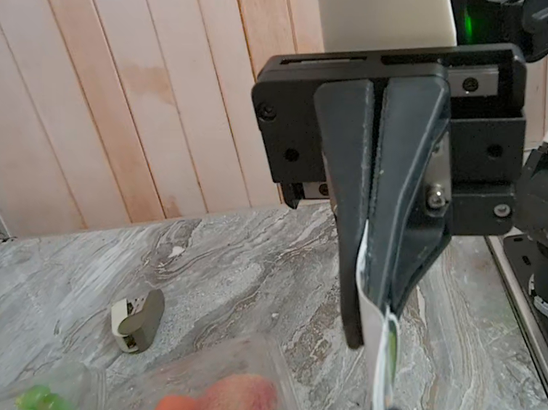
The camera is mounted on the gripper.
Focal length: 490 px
Pixel (542,375) appears at a camera distance of 15.5 inches.
The camera sees pixel (58,6) at a depth of 26.7 inches.
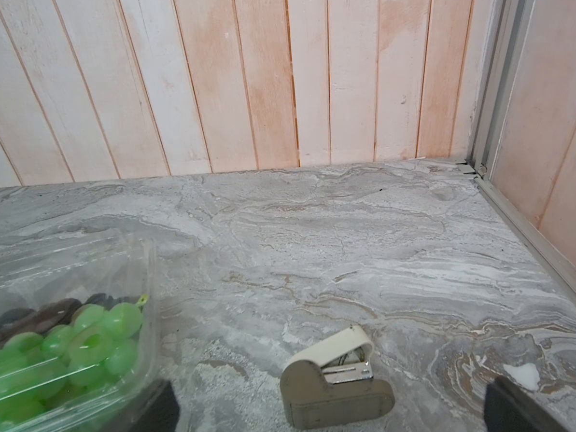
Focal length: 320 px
Pixel (263,217) appears at a camera distance of 15.3 inches.
The camera sees pixel (149,134) at a depth of 20.2 inches.
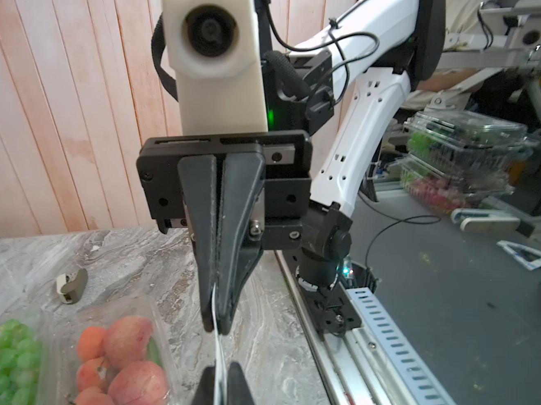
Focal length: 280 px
Pixel (380,115) appears at a camera distance of 16.7 inches.
The camera sees pixel (10,210) at a depth of 23.2 inches.
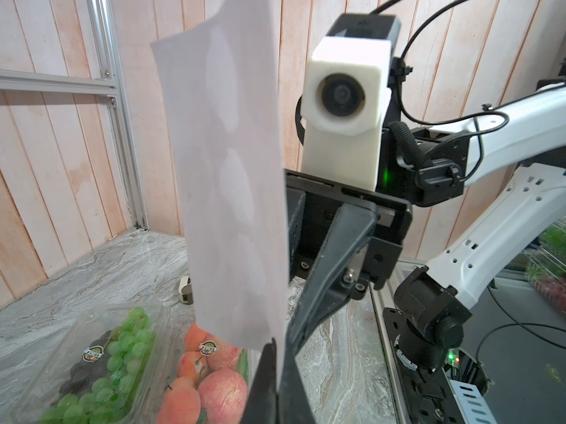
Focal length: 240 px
Pixel (399,227) appears at a camera distance of 5.8 inches.
The camera sees pixel (518,280) at a depth of 23.9 inches.
